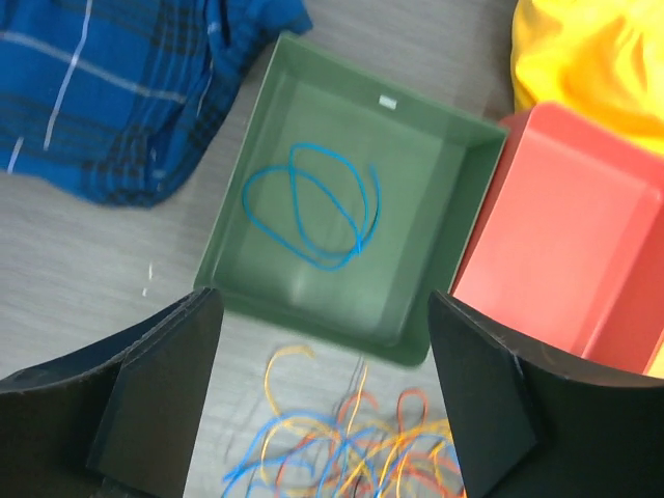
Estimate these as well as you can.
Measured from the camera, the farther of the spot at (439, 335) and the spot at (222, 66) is the spot at (222, 66).
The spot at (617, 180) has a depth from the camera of 14.5 in.
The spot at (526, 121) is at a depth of 11.6 in.
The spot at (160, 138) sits 12.2 in from the camera.
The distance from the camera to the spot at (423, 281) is 14.1 in.
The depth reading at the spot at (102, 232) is 12.8 in.
